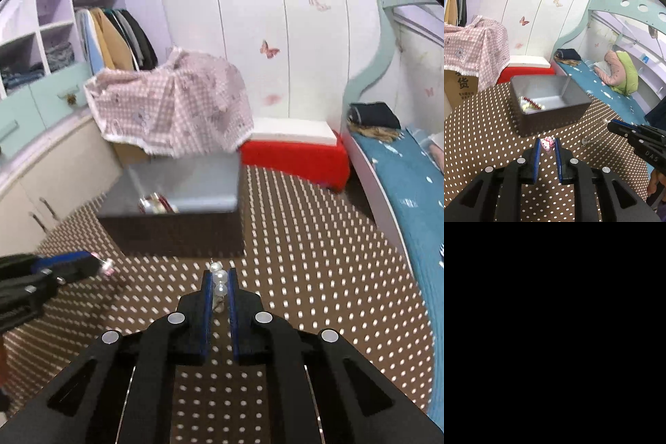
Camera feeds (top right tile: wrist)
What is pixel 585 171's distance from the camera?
0.067 metres

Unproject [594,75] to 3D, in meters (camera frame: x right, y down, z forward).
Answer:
(0.564, -0.511, 1.392)

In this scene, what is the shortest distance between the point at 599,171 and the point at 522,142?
143 mm

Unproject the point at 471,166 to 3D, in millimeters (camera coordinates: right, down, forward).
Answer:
(-132, 88, 112)

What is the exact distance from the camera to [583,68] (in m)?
1.440

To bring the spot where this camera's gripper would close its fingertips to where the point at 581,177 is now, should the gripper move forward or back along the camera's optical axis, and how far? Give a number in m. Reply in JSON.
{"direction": "back", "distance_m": 0.067}

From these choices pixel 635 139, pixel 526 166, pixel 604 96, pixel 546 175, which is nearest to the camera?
pixel 526 166

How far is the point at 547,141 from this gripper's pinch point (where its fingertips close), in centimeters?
0.5

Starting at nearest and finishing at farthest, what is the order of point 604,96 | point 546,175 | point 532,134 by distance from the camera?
point 546,175
point 532,134
point 604,96

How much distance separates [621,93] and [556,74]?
95.9 cm

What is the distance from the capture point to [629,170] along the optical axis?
193 millimetres

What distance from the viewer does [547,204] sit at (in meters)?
0.114

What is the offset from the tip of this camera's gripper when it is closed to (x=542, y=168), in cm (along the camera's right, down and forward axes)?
(-1.1, 5.5, 2.6)

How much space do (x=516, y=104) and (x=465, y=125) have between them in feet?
0.403

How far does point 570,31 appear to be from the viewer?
1.213 metres

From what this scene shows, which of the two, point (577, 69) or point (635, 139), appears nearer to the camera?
point (635, 139)

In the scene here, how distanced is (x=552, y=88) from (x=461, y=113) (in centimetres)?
22.7

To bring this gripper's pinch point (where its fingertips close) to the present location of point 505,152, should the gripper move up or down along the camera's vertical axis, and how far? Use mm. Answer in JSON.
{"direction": "down", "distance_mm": 31}

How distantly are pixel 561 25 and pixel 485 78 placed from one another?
1247 mm

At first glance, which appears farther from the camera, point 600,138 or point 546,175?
point 600,138

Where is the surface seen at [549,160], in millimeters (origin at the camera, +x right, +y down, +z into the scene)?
(-9, 85, 168)

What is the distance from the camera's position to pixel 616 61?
3.873 ft

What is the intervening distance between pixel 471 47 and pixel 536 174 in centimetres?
72.0

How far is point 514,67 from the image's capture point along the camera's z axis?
106.0 centimetres

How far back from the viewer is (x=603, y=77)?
133.6 centimetres

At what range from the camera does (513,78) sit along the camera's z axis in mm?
185

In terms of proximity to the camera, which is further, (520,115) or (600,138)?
(600,138)
